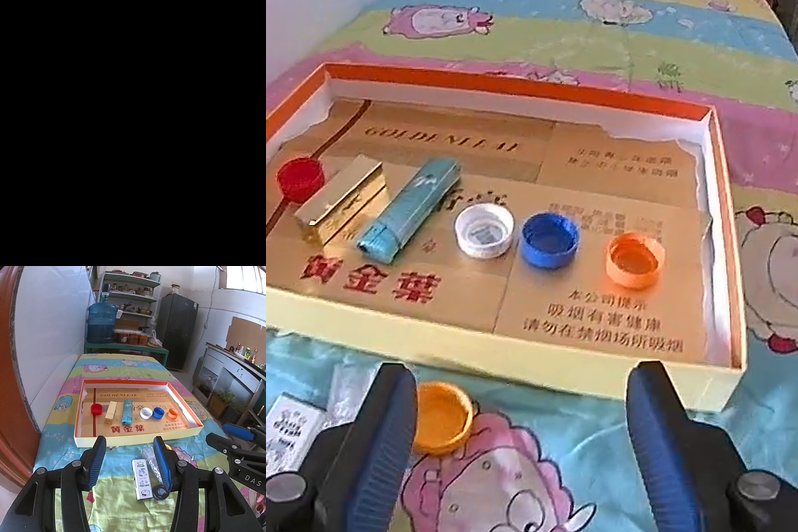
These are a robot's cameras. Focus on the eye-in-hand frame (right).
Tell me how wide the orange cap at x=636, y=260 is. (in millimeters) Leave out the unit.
32
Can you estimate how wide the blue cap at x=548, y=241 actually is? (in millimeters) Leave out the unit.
32
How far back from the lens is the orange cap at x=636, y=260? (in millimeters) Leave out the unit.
303
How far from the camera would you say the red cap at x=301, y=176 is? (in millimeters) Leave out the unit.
335
